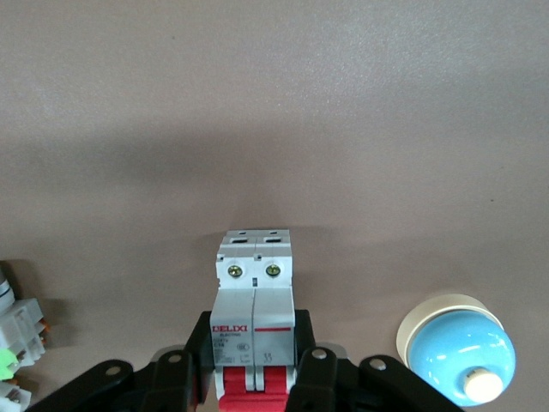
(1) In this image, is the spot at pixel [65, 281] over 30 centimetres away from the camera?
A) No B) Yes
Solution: A)
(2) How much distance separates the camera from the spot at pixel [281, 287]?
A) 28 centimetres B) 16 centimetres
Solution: B)
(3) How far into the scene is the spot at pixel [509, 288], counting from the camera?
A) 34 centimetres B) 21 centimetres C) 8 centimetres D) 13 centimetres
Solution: B)
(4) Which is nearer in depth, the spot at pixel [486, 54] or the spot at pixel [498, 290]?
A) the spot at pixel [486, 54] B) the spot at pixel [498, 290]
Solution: A)
